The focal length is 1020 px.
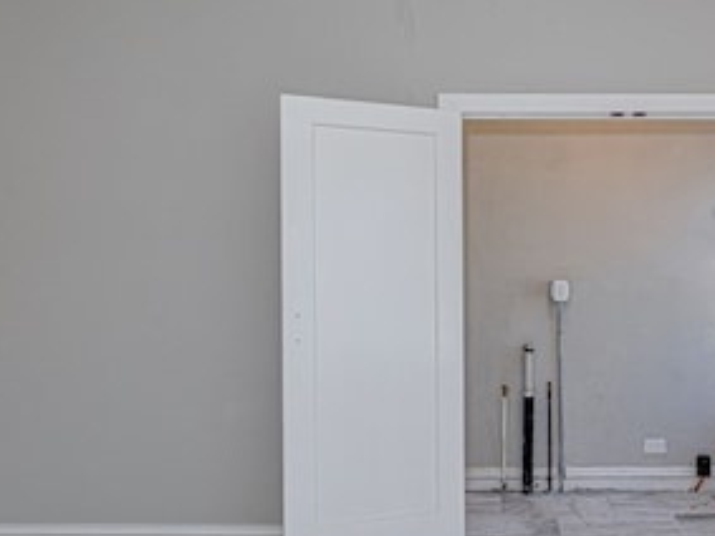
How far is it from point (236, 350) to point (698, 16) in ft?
7.78

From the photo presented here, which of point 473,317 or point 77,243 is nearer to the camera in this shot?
point 77,243

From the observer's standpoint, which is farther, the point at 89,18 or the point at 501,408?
the point at 501,408

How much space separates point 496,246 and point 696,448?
165cm

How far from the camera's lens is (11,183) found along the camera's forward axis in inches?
175

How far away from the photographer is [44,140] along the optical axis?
4.44 meters

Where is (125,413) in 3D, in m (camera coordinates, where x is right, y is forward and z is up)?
(-0.94, 4.38, -0.60)

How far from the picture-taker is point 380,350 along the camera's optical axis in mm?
3997

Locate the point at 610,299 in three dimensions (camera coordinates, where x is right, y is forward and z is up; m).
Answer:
(1.47, 5.77, -0.18)

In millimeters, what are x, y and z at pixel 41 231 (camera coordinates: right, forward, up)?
(-1267, 4436, 146)

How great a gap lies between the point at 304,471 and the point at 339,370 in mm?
398

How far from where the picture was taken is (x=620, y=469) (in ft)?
18.6

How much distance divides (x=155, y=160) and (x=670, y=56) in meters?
2.17

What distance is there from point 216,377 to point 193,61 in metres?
1.30

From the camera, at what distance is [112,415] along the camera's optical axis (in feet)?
14.4

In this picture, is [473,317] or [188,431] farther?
[473,317]

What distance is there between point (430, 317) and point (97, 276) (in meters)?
1.39

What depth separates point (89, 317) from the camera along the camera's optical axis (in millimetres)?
4403

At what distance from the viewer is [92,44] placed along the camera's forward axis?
4.42 meters

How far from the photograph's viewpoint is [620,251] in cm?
578

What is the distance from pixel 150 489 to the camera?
437 cm
